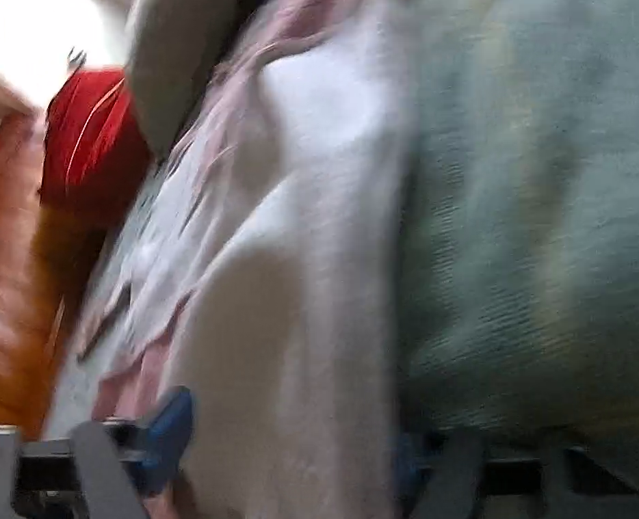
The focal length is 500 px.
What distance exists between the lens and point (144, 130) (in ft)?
3.000

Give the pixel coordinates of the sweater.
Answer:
(314, 223)

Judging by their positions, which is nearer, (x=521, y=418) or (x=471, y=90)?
(x=521, y=418)

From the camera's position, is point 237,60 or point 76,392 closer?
point 237,60

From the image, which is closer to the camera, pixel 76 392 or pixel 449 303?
pixel 449 303

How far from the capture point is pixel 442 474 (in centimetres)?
7.4

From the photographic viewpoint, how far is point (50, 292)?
58.49 inches

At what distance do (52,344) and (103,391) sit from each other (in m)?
1.193

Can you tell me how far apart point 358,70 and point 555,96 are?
95mm

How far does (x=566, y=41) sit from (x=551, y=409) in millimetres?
91

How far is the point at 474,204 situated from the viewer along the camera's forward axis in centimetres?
12.6

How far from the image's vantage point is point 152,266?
0.460 metres

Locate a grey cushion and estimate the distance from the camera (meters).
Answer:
(184, 18), 0.747 meters

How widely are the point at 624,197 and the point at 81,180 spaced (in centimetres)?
132.8

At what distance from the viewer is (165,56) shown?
0.799m

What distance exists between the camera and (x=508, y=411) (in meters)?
0.108

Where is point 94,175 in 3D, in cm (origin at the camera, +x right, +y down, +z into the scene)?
(-56.3, -21.8, 118.7)

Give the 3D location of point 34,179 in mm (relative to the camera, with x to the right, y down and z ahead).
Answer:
(-1033, -305, 1638)

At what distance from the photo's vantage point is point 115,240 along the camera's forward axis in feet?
3.871
